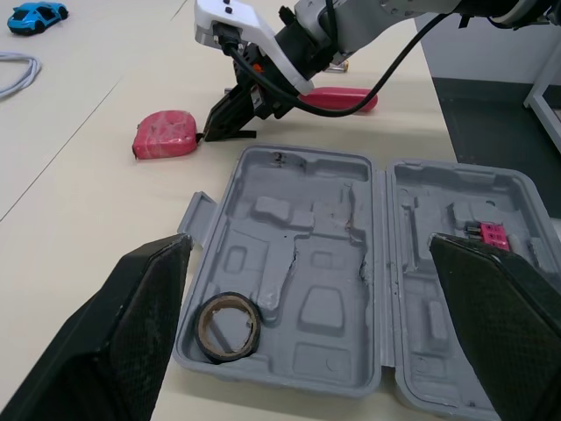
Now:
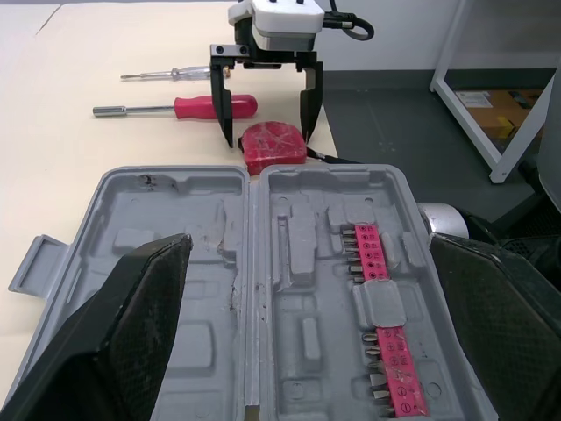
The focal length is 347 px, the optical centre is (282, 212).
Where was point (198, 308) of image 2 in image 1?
[327, 276]
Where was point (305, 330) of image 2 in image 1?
[432, 311]
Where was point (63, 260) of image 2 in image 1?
[214, 215]
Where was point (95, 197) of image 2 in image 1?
[237, 166]
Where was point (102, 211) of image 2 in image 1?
[240, 180]
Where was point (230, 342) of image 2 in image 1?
[359, 311]
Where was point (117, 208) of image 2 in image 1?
[250, 178]
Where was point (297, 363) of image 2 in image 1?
[422, 340]
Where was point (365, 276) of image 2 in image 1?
hidden
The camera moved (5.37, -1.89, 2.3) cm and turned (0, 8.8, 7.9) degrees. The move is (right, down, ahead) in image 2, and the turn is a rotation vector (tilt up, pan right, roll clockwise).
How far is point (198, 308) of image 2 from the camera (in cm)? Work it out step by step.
Same point in image 1: (327, 276)
Lens distortion: small
Corrected for the turn = (327, 276) rotated by (0, -8.8, -7.9) degrees = (282, 272)
Parallax in x = 282 - 198 = 84 px
Pixels from centre = 282 - 282 = 0 px
Depth = (focal length * move right - pixels from centre * move ahead) / parallax = (347 * 5.37 - 0 * 2.3) / 84 = (1863.39 - 0) / 84 = 1863.39 / 84 = 22.2 cm
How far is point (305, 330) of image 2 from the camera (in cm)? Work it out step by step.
Same point in image 1: (432, 311)
Lens distortion: small
Corrected for the turn = (432, 311) rotated by (0, -8.8, -7.9) degrees = (384, 289)
Parallax in x = 384 - 305 = 79 px
Pixels from centre = 384 - 282 = 102 px
Depth = (focal length * move right - pixels from centre * move ahead) / parallax = (347 * 5.37 - 102 * 2.3) / 79 = (1863.39 - 234.6) / 79 = 1628.79 / 79 = 20.6 cm
